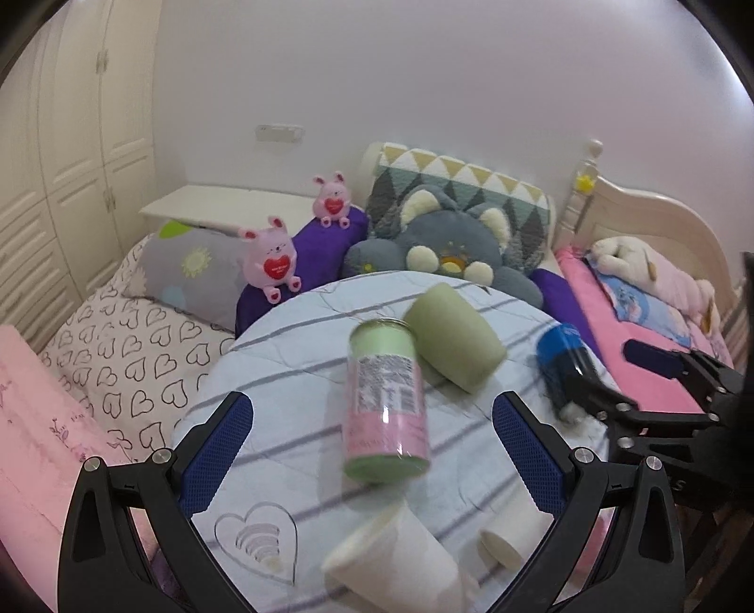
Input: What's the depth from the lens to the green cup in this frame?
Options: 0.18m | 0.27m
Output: 0.27m
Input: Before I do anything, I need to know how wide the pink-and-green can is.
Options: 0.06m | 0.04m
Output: 0.06m
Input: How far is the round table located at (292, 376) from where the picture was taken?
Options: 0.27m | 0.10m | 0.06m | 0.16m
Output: 0.27m
